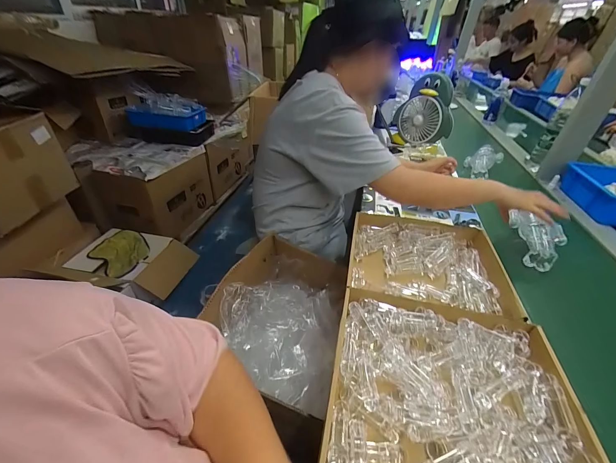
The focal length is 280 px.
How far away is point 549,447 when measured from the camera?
1.114 ft

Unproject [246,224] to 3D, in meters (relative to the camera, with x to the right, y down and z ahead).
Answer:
(-0.455, -0.049, 2.044)

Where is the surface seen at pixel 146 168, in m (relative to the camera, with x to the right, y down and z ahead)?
(-0.861, -0.337, 1.487)

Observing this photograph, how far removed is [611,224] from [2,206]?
2.059 meters

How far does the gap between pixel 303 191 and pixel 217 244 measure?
125.3cm

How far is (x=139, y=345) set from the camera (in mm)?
222

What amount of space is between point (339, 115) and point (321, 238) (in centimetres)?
37.9

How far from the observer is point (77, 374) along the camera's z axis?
18.5 cm

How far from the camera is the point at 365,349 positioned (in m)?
0.428

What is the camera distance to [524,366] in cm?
42.4

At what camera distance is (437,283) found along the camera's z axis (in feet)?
1.942

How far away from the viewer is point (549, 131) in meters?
1.076

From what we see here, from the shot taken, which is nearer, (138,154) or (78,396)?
(78,396)

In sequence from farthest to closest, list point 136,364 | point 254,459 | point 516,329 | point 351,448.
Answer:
point 516,329 → point 351,448 → point 254,459 → point 136,364

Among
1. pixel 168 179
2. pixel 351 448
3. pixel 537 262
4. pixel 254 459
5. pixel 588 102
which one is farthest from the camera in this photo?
pixel 168 179

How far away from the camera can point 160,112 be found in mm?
1676

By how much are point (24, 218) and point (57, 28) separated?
1.629m

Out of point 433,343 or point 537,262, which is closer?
point 433,343

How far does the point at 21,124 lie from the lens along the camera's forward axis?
0.992 m

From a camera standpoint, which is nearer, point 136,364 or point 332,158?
point 136,364

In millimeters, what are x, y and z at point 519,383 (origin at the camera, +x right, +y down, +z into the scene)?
(305, 219, 405)

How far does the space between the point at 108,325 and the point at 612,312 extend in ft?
2.747

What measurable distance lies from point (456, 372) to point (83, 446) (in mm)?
441
